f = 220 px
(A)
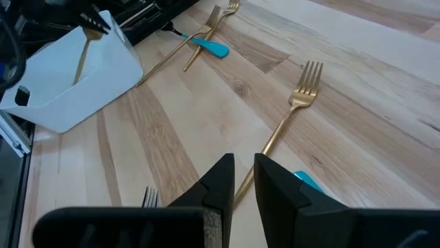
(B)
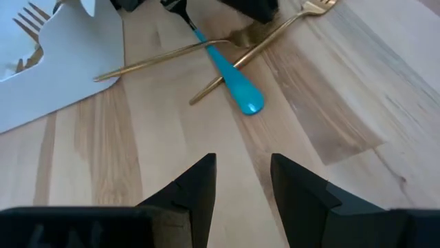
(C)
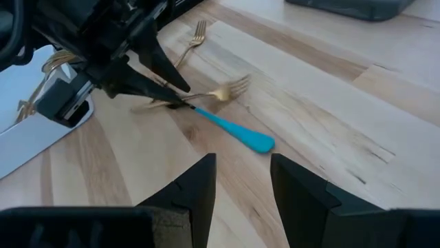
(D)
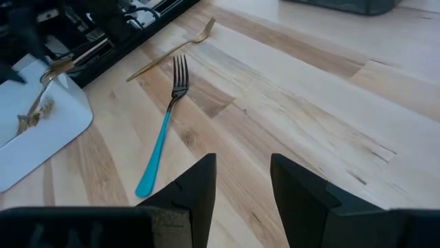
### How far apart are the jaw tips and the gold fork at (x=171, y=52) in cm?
33.9

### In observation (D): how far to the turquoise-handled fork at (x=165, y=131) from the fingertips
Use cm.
19.9

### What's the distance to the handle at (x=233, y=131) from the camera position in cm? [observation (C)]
25.0

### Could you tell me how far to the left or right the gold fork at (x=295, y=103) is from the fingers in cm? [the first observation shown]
right 6.4

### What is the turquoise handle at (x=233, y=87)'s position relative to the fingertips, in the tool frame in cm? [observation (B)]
left 0.2 / up 1.9 / forward 8.5

